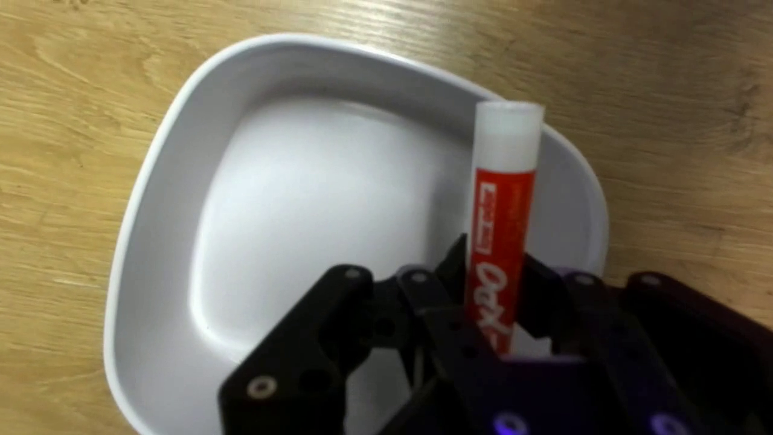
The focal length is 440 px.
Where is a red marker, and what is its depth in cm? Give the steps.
Pixel: (508, 119)
Opposite edges: (471, 223), (526, 230)
Size in the image = sqrt((526 - 471)**2 + (230 - 223)**2) = 55 px
Actual size ~ 1.6 cm
Depth = focal length * actual size / size in the image = 440 * 1.6 / 55 = 12.8 cm
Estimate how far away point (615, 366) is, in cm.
8.4
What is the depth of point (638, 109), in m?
0.226
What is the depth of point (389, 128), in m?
0.220
